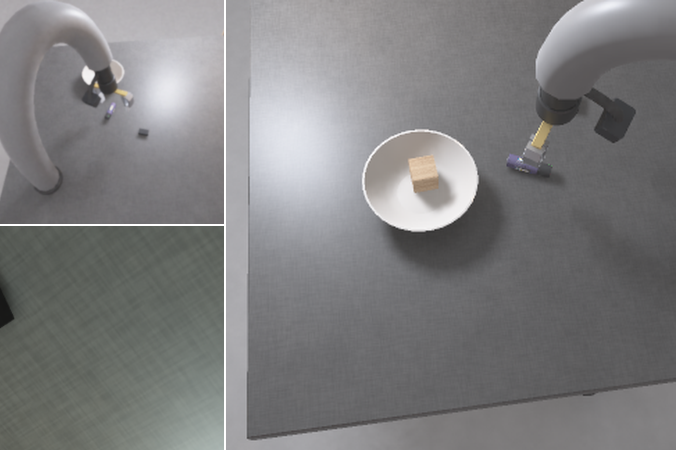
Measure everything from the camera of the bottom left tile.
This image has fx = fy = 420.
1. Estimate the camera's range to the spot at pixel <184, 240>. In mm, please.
176 mm.
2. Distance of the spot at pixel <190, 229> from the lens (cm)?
17.3 cm.
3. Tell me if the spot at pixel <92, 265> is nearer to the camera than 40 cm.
Yes.
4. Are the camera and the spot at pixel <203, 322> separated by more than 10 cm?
Yes.
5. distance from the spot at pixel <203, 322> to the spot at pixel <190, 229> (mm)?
43 mm.
